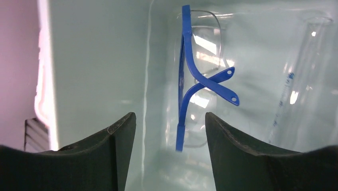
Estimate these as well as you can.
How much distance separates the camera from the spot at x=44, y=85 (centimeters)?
35.6
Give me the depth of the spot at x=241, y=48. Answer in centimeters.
18.9
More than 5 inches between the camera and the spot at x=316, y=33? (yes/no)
Yes
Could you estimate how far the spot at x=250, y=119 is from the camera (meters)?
0.195
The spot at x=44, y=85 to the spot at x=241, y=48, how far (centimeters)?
38.1
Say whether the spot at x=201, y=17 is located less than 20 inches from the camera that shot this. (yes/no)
Yes
